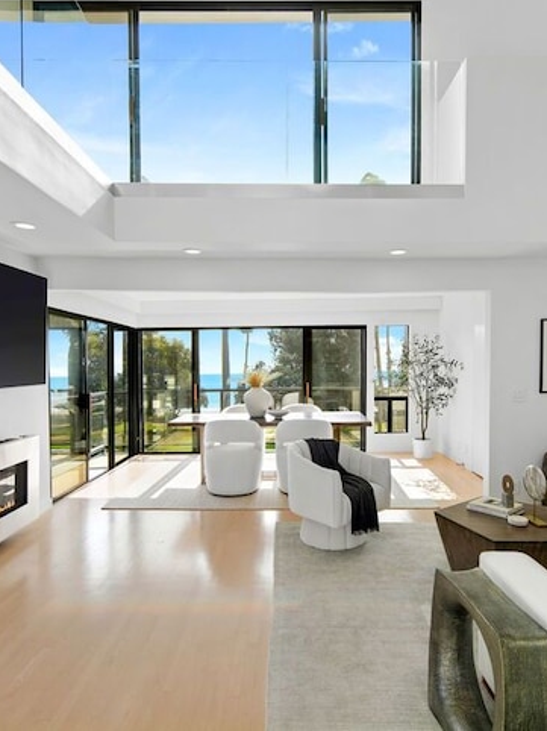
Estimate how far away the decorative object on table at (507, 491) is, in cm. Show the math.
Edge pixels: (508, 474), (507, 508)
Real span ≈ 22.1 cm
Apparent span = √((508 − 507)² + (508 − 474)²) = 34 px
Focal length ≈ 610 px
Distance from the camera = focal length × real span / apparent span = 610 × 22.1 / 34 = 396.5 cm
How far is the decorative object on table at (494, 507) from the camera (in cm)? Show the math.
Edge pixels: (466, 502), (522, 513)
Real span ≈ 36.4 cm
Apparent span = √((522 − 466)² + (513 − 502)²) = 57 px
Distance from the camera = focal length × real span / apparent span = 610 × 36.4 / 57 = 389.5 cm
